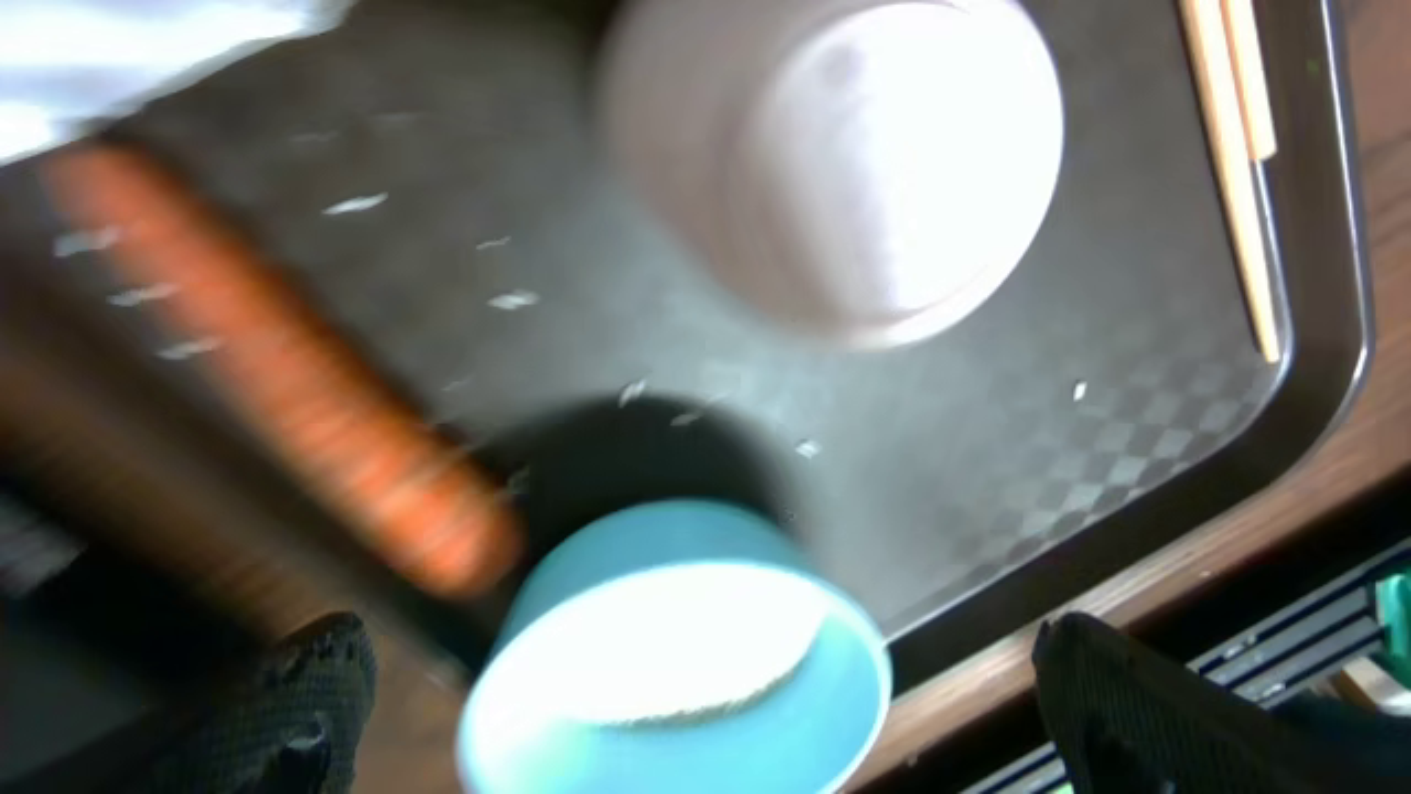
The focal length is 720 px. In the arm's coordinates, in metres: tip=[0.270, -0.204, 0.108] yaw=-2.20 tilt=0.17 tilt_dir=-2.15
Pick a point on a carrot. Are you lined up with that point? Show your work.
Carrot: at (356, 444)
Going straight down, the gripper lands at: (638, 346)
Offset right in the image: about -0.069 m
Offset up in the image: about -0.013 m
Image right, in the arm's axes = (cos(yaw), sin(yaw)) = (cos(-2.20), sin(-2.20)) = (-0.589, -0.808)
Image up, in the arm's axes = (-sin(yaw), cos(yaw)) = (0.808, -0.589)
Move = offset right * image right + offset up * image up = -0.069 * (-0.589, -0.808) + (-0.013) * (0.808, -0.589) = (0.030, 0.063) m
Goal = tip + move = (0.270, -0.204) + (0.030, 0.063) = (0.300, -0.141) m
Length of the move = sqrt(0.030^2 + 0.063^2) = 0.070 m
Lined up (within 0.02 m)? 0.070 >= 0.02, so no
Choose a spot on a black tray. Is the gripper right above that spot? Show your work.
Black tray: at (986, 488)
Going straight down, the gripper lands at: (638, 346)
Offset right in the image: about 0.114 m
Offset up in the image: about -0.058 m
Image right, in the arm's axes = (cos(yaw), sin(yaw)) = (cos(-2.20), sin(-2.20)) = (-0.589, -0.808)
Image up, in the arm's axes = (-sin(yaw), cos(yaw)) = (0.808, -0.589)
Move = offset right * image right + offset up * image up = 0.114 * (-0.589, -0.808) + (-0.058) * (0.808, -0.589) = (-0.114, -0.058) m
Goal = tip + move = (0.270, -0.204) + (-0.114, -0.058) = (0.156, -0.262) m
Length of the move = sqrt((-0.114)^2 + (-0.058)^2) = 0.128 m
Lined up (within 0.02 m)? 0.128 >= 0.02, so no
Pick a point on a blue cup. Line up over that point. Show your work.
Blue cup: at (781, 746)
Going straight down, the gripper lands at: (638, 346)
Offset right in the image: about 0.042 m
Offset up in the image: about -0.138 m
Image right, in the arm's axes = (cos(yaw), sin(yaw)) = (cos(-2.20), sin(-2.20)) = (-0.589, -0.808)
Image up, in the arm's axes = (-sin(yaw), cos(yaw)) = (0.808, -0.589)
Move = offset right * image right + offset up * image up = 0.042 * (-0.589, -0.808) + (-0.138) * (0.808, -0.589) = (-0.136, 0.047) m
Goal = tip + move = (0.270, -0.204) + (-0.136, 0.047) = (0.134, -0.157) m
Length of the move = sqrt((-0.136)^2 + 0.047^2) = 0.144 m
Already lined up (within 0.02 m)? 0.144 >= 0.02, so no
